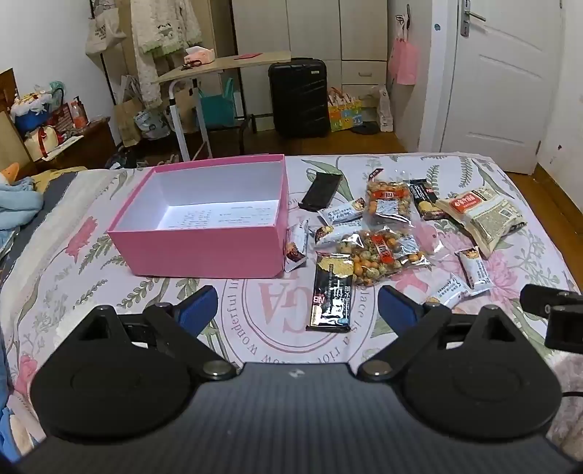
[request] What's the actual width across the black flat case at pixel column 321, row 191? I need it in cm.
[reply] 5.8 cm
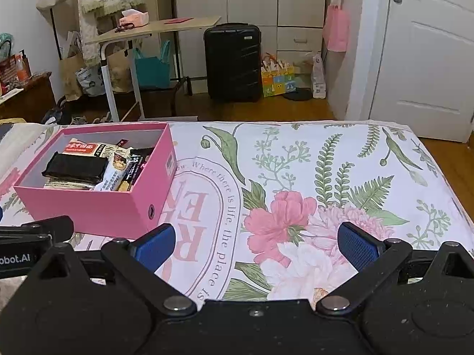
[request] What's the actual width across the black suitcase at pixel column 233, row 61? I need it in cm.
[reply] 36.9 cm
